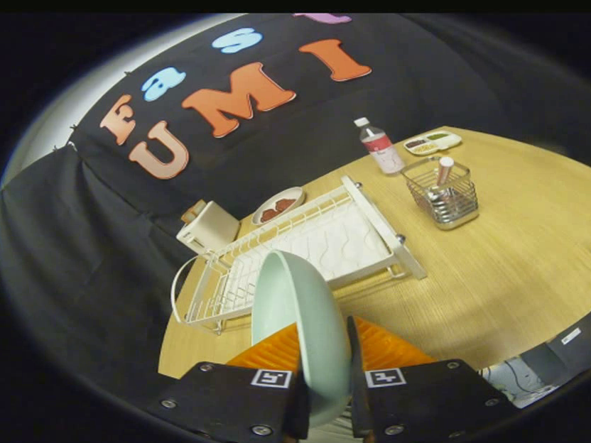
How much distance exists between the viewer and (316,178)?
778 mm

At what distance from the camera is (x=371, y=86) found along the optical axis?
23.77 inches

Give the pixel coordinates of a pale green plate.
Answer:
[303,316]

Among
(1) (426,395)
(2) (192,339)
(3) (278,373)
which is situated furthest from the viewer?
(2) (192,339)

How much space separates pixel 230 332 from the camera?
37.3cm

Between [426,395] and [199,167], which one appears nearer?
[426,395]

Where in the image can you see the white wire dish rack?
[317,248]

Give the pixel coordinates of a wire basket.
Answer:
[442,195]

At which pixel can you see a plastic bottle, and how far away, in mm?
(379, 145), 453 mm

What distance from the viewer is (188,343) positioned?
0.450 meters

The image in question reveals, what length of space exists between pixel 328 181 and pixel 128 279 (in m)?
0.958

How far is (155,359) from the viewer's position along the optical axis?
60.5cm

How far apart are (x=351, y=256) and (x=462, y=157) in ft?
1.263

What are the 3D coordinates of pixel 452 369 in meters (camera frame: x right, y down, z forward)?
(0.066, 0.058, 0.049)

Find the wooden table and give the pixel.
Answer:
(523, 274)

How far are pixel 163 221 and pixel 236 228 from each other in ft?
1.346

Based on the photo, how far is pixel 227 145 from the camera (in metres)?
0.701

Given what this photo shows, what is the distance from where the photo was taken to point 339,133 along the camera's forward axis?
69.4 cm

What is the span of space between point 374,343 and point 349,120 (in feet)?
2.449

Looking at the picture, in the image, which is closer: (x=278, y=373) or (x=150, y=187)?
(x=278, y=373)

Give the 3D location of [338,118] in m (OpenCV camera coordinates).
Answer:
(0.149, -0.382, 0.668)

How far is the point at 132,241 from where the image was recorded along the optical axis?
0.782m

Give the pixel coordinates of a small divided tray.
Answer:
(432, 141)
